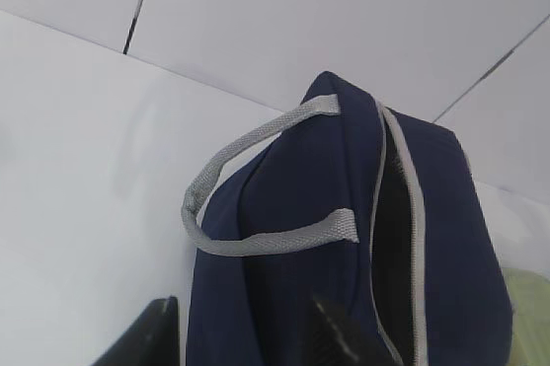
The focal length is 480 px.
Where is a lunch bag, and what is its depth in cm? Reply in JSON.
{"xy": [313, 280], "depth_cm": 27.4}
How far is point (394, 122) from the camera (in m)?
0.317
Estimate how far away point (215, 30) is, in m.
0.534
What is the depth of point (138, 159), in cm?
48.9
